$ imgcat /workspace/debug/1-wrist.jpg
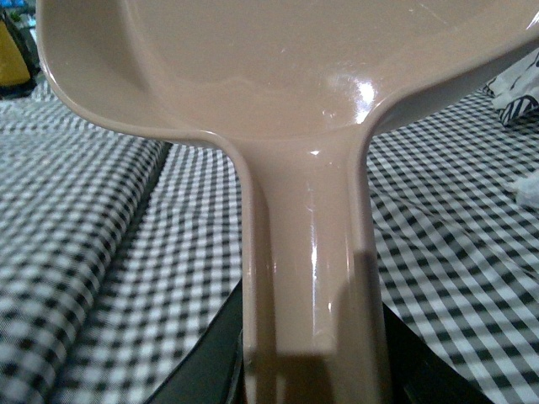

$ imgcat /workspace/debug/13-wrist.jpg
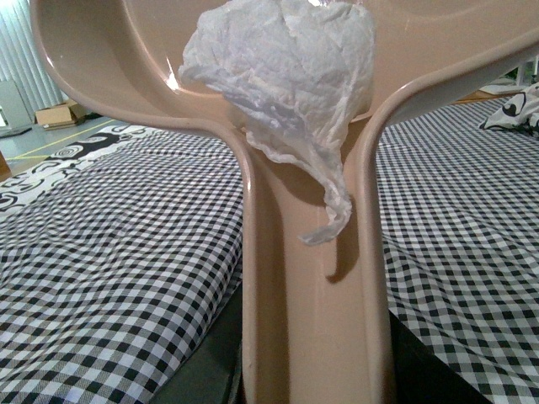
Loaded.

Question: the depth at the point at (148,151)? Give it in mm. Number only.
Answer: 962

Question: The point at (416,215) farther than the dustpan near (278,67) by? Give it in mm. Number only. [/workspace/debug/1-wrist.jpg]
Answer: 257

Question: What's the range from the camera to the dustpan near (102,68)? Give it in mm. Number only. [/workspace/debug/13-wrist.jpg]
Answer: 165

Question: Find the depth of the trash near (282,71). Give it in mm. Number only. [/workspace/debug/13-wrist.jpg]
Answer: 95

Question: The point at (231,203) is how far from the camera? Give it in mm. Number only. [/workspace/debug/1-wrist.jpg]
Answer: 509

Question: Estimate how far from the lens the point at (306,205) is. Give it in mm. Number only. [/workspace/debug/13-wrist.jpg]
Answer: 92

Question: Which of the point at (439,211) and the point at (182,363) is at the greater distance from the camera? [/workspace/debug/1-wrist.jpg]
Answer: point at (439,211)

